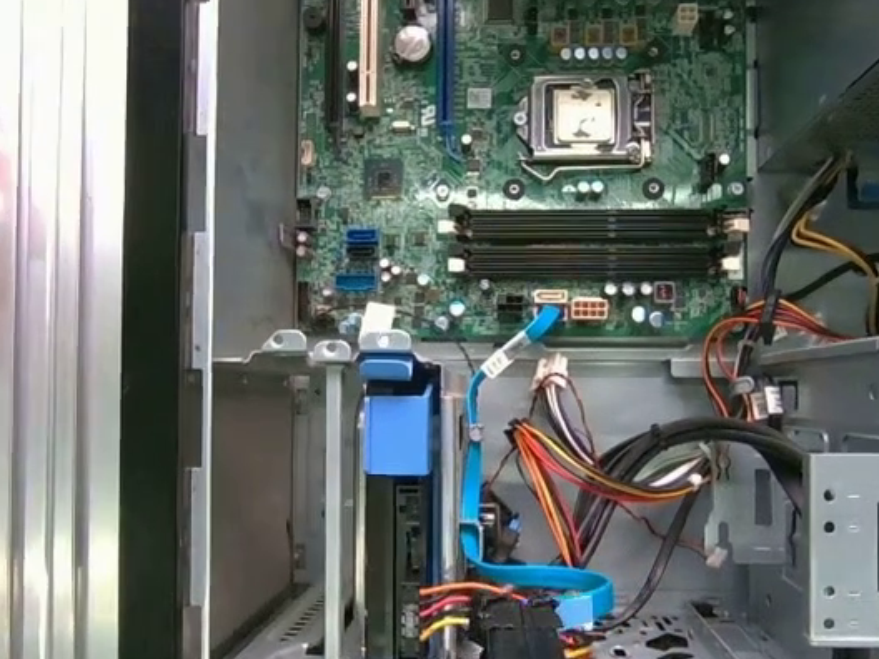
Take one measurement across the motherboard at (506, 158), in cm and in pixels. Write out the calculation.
True size ≈ 24.7 cm
Edges: (298, 158), (746, 158)
Size in pixels = 746 − 298 = 448 px
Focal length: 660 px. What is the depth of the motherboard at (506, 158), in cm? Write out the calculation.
Depth = focal length × true size / size in pixels = 660 × 24.7 / 448 = 36.4 cm
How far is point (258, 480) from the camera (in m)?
0.324
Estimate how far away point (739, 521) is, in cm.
31.1
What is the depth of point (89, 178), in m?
0.397
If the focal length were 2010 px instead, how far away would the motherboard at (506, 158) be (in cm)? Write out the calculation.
Depth = focal length × true size / size in pixels = 2010 × 24.7 / 448 = 110.8 cm
